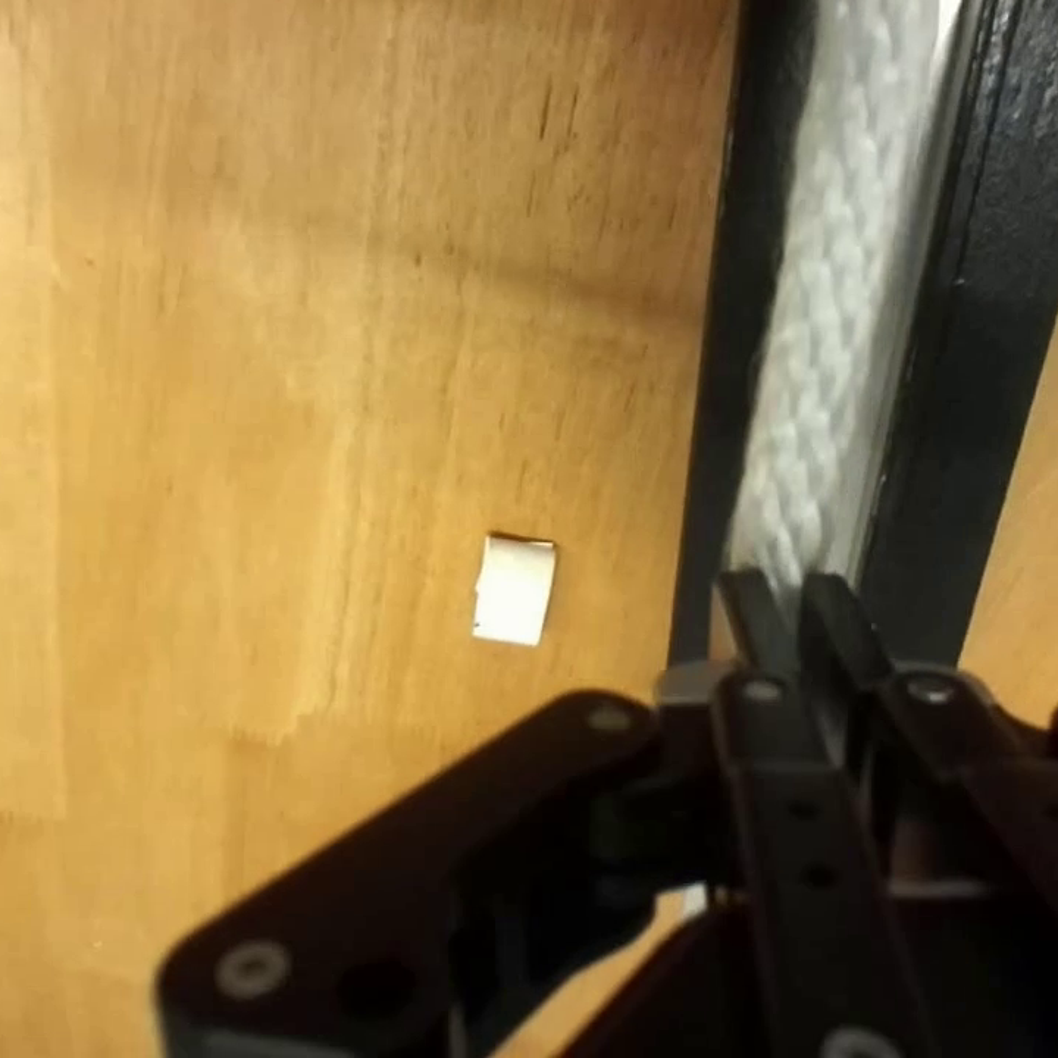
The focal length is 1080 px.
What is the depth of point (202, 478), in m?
0.310
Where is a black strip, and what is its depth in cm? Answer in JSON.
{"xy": [1030, 240], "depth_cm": 20.4}
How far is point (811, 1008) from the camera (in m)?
0.072
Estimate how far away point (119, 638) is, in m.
0.342
